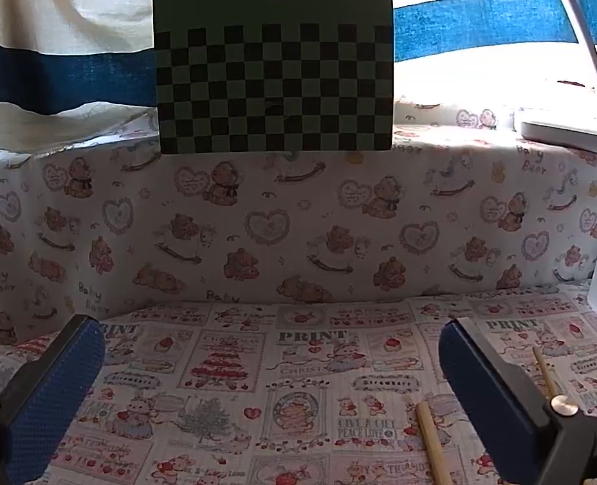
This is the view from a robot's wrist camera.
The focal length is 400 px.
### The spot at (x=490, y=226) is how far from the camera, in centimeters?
About 33 cm.

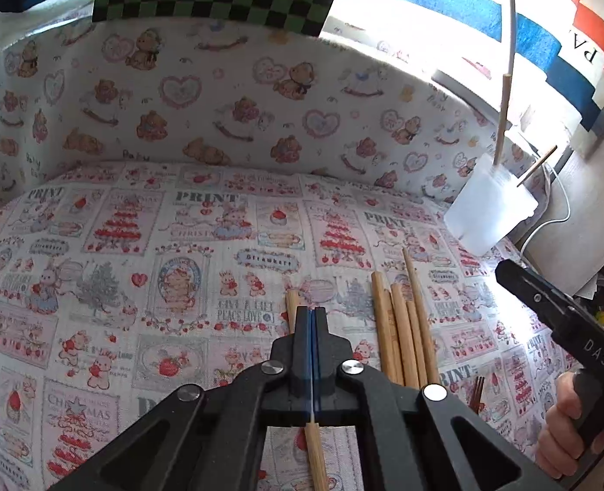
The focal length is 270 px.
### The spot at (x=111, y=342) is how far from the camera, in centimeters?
About 11 cm.

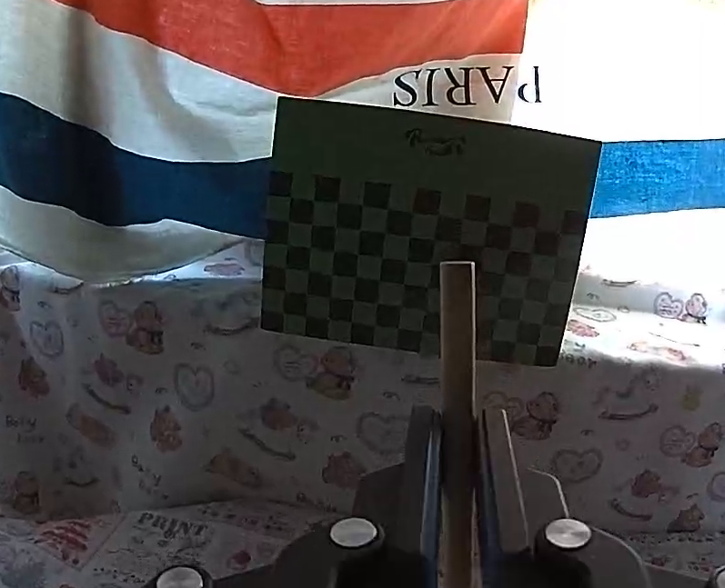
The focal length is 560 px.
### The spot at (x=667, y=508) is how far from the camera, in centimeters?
About 35 cm.

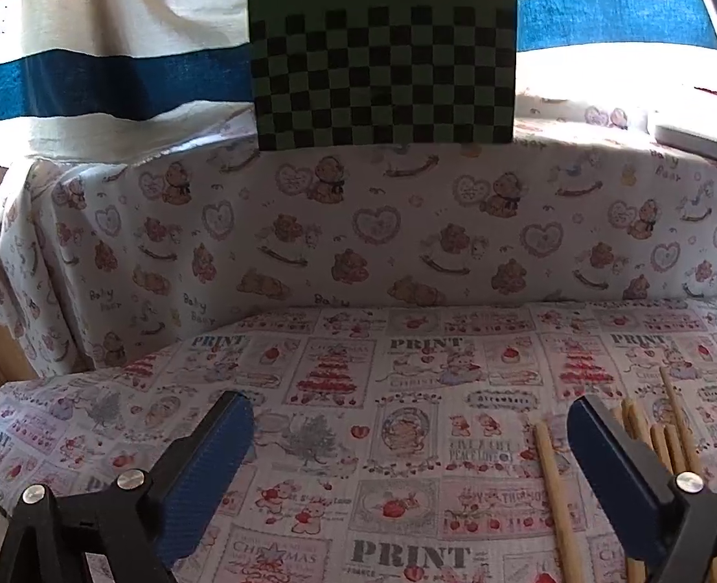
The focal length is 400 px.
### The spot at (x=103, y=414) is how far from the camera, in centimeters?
About 25 cm.

